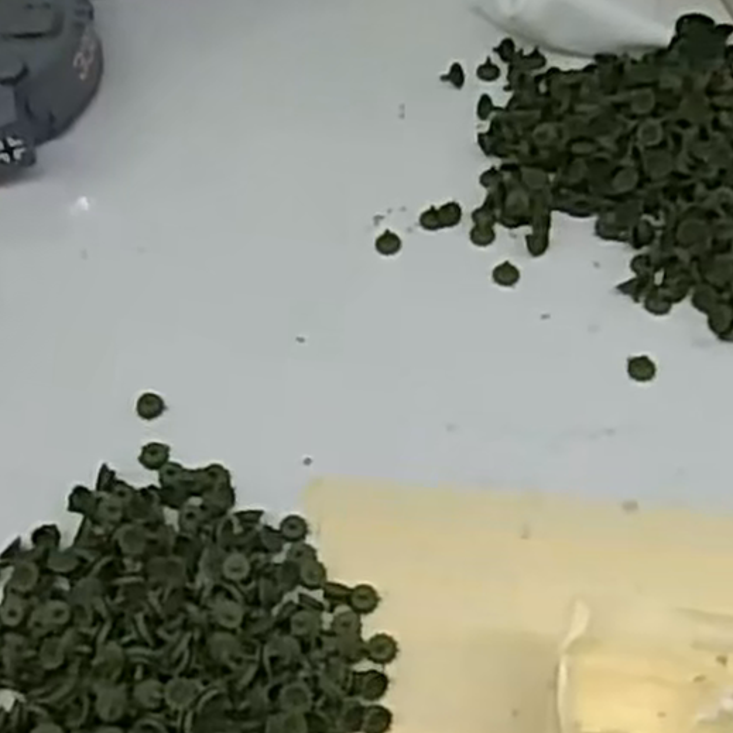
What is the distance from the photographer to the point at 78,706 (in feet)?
0.80

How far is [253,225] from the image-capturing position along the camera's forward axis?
1.065ft

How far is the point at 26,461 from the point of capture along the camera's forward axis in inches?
11.25

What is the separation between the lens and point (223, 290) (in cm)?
31.4

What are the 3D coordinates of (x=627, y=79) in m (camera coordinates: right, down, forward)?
(0.076, -0.083, 0.329)

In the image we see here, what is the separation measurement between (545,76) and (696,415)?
118 mm

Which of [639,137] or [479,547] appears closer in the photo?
[479,547]

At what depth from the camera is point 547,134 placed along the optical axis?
32.0 cm

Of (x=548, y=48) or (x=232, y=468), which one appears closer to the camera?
(x=232, y=468)

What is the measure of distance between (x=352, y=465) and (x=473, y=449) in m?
0.03

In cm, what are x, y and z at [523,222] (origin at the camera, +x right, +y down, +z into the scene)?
(4.4, -4.0, 31.5)

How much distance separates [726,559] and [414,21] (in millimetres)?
193

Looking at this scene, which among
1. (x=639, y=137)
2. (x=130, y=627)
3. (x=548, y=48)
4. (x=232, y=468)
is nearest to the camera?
(x=130, y=627)

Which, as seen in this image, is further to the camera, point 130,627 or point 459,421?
point 459,421

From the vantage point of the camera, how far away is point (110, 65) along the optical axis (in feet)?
1.17

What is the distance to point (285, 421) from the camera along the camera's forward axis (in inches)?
11.50

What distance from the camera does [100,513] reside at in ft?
0.90

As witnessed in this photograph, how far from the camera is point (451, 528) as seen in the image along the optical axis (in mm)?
275

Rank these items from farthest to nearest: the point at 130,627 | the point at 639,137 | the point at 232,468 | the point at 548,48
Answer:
the point at 548,48 > the point at 639,137 > the point at 232,468 > the point at 130,627

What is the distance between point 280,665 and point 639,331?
0.13 metres

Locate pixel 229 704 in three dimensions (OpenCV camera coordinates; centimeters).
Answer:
(-3.0, 7.4, 24.7)

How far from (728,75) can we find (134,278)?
0.18 metres

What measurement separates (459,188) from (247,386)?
85mm
